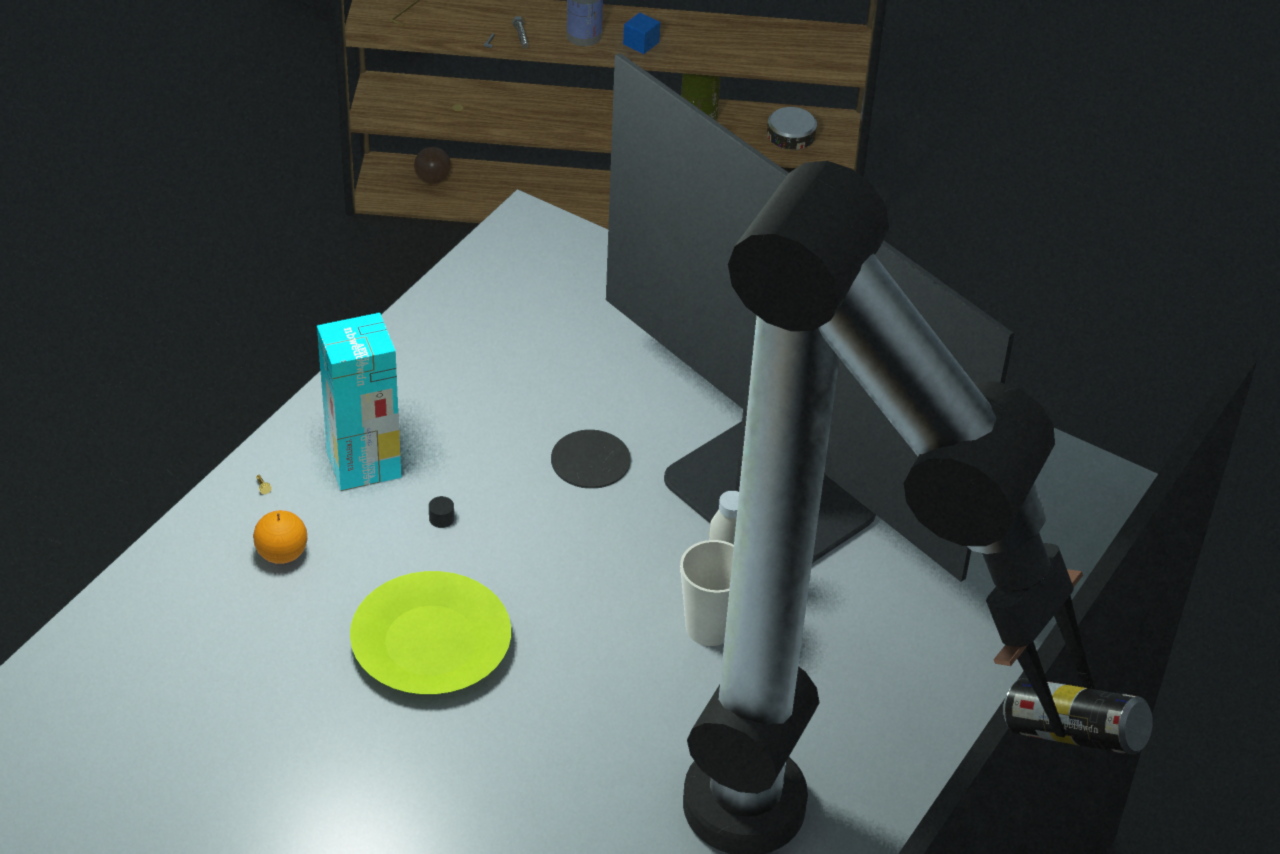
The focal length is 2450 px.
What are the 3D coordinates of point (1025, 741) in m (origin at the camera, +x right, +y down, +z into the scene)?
(0.397, 0.324, 2.521)

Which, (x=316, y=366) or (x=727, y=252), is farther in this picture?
(x=316, y=366)

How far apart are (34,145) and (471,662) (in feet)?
6.958

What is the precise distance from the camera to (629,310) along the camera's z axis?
2967 mm

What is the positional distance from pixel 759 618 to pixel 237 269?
213.2 cm

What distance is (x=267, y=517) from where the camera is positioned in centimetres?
279.8

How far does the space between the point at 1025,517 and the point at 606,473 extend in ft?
2.937

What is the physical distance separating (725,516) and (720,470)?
214 mm

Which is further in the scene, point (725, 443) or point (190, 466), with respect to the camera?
point (190, 466)

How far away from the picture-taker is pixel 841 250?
6.553ft

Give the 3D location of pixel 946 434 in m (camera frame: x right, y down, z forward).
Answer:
(0.260, 0.006, 2.080)

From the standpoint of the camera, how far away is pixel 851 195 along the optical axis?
202.8 centimetres

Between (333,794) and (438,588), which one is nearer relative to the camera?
(333,794)

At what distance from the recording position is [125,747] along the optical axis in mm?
2627

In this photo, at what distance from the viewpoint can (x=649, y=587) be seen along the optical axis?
110.92 inches

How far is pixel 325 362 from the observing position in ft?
9.188

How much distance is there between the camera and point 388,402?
2831 mm
